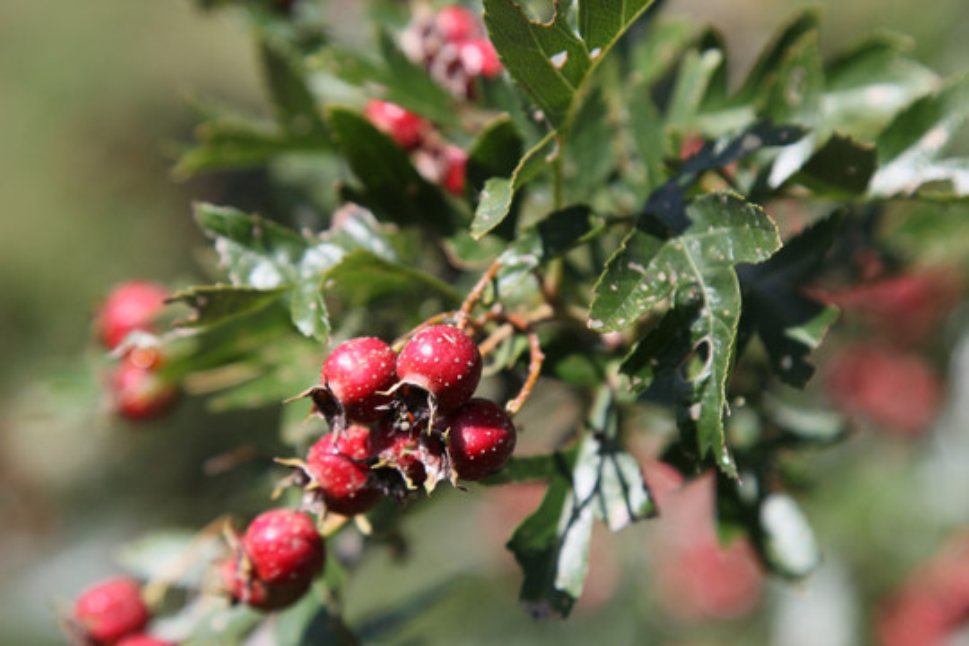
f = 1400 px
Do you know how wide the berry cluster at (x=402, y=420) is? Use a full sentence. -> The span of the berry cluster at (x=402, y=420) from edge to edge is 2.7 cm.
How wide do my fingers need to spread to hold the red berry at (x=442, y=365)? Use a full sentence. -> In reality, the red berry at (x=442, y=365) is 1.0 cm wide.
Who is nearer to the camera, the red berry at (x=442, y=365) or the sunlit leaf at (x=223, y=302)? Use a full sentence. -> Of the red berry at (x=442, y=365) and the sunlit leaf at (x=223, y=302), the shallower in depth is the red berry.
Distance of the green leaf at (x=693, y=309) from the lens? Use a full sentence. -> The green leaf at (x=693, y=309) sits 18.6 cm from the camera.
